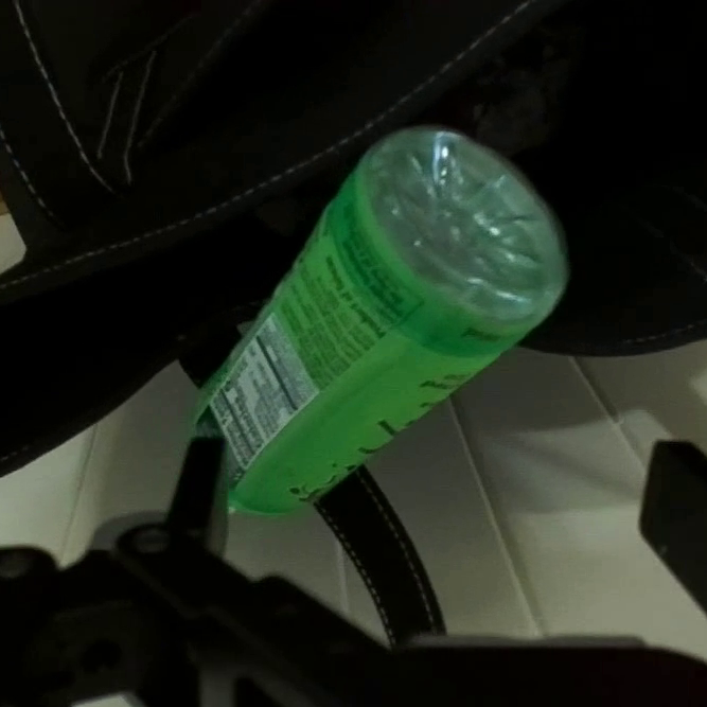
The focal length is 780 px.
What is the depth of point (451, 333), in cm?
20.3
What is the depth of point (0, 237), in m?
0.97
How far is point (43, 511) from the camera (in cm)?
50.2
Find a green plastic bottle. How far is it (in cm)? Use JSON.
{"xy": [423, 282], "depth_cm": 19.5}
